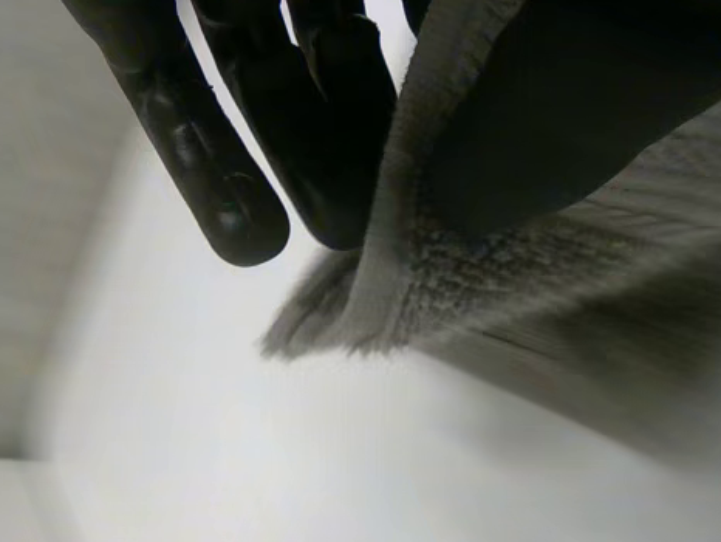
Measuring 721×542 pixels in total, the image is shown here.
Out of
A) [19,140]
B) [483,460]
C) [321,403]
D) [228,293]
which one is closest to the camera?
[483,460]

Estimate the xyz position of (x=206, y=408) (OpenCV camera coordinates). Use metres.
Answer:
(-0.091, 0.081, 0.370)

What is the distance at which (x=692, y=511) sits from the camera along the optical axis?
0.527 ft

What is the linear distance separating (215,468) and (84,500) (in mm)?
188

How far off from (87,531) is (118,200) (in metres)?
0.289

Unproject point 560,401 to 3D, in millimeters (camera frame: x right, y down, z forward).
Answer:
(66, 43, 197)

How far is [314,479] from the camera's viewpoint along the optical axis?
0.922 ft

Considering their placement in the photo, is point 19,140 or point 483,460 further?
point 19,140

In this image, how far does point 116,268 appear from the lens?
0.543 m

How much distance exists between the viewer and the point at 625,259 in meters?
0.184

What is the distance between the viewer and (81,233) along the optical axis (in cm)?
60.7

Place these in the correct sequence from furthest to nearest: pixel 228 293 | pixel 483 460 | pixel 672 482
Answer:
pixel 228 293 > pixel 483 460 > pixel 672 482

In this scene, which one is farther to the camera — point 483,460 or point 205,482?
point 205,482

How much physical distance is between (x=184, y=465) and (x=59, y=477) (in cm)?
21.3

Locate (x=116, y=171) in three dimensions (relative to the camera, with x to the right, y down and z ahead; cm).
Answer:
(-23.7, -9.8, 61.1)

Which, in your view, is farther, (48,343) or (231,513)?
(48,343)

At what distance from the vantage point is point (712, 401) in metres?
0.163

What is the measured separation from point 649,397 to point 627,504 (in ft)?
0.105

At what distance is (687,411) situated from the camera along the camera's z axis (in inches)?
6.58

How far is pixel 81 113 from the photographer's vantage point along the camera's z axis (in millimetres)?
581

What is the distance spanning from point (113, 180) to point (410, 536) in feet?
1.632

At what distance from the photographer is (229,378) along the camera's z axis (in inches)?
14.08

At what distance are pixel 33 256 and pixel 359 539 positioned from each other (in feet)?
1.539
